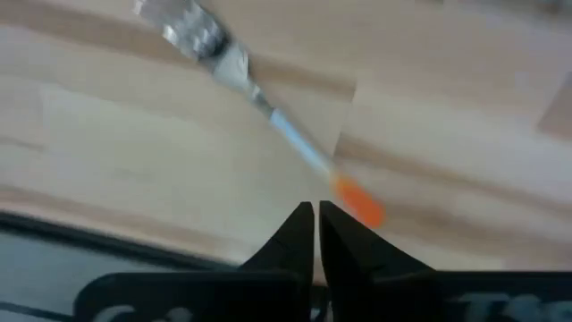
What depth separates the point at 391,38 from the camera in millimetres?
145

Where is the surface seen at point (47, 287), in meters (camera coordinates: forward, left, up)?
(0.238, 0.200, -0.102)

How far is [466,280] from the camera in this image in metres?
0.035

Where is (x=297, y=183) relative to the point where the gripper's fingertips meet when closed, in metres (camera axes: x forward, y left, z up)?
(0.074, 0.005, 0.007)

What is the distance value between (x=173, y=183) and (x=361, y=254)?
15.4 centimetres

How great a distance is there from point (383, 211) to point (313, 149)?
64mm

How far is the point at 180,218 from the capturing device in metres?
0.201

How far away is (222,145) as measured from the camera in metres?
0.176

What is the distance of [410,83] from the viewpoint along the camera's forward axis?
15.3 cm

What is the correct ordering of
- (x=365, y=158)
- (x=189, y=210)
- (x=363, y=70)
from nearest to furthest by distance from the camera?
(x=363, y=70) → (x=365, y=158) → (x=189, y=210)

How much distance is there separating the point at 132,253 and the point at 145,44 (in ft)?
0.493

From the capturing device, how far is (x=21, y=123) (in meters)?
0.178

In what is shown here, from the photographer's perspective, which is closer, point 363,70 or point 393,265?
point 393,265

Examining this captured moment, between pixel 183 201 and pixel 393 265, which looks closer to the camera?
pixel 393 265

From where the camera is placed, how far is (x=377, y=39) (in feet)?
0.477

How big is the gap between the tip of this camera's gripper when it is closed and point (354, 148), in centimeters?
7.4

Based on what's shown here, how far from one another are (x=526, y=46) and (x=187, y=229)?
0.226m

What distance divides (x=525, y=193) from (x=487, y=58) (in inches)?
3.57

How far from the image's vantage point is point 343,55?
0.149m

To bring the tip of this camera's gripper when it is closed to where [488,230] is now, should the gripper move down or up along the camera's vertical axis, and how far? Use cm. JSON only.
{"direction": "down", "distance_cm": 2.5}

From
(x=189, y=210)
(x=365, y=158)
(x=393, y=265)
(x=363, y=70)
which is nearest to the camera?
(x=393, y=265)

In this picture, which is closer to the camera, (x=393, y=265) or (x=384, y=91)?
(x=393, y=265)

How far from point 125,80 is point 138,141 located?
3.7 cm

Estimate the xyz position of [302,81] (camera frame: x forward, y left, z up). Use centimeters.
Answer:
(15.7, -0.8, 4.4)

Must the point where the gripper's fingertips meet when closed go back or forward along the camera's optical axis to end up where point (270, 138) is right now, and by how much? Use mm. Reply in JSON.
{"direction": "forward", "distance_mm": 62}

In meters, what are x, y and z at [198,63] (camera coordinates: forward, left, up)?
(0.156, 0.048, 0.055)

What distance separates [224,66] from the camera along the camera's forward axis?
156 millimetres
